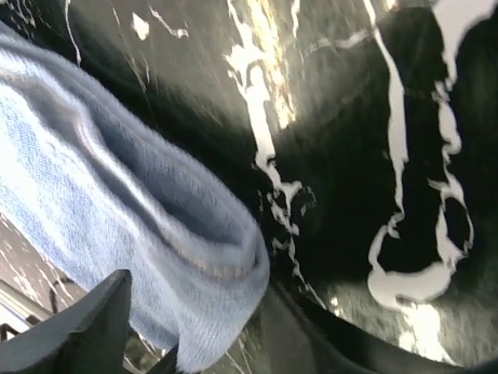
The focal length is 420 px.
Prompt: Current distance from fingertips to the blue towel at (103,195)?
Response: approx. 1.7in

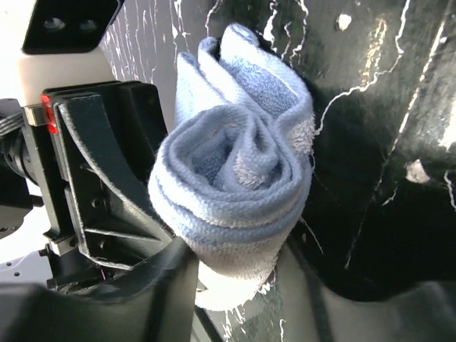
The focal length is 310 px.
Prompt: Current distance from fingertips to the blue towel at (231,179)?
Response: approx. 2.3in

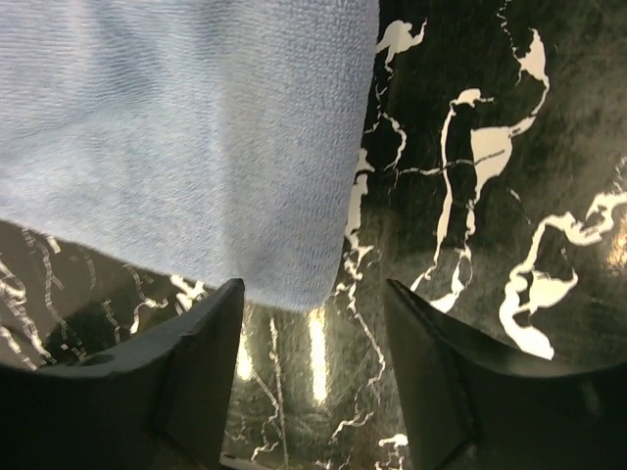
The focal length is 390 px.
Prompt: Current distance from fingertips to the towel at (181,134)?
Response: approx. 2.9in

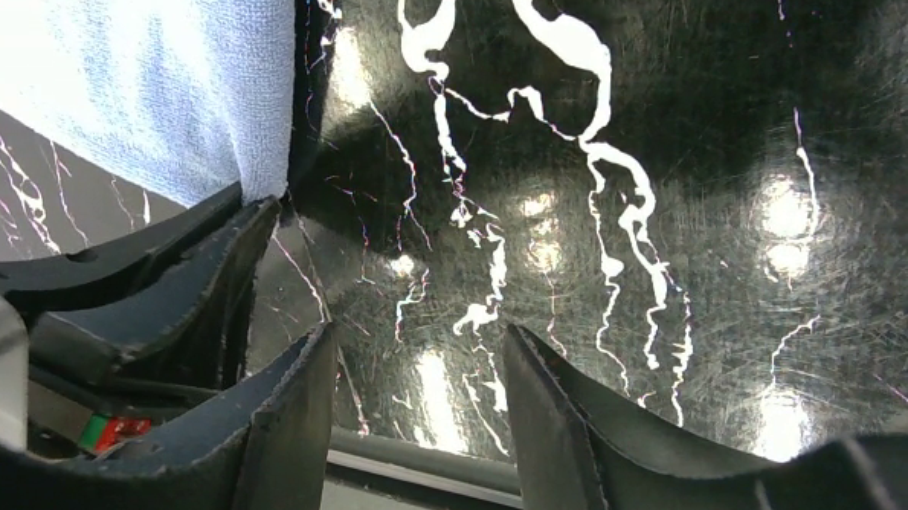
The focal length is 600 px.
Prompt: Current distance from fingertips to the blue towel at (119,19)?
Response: approx. 6.7in

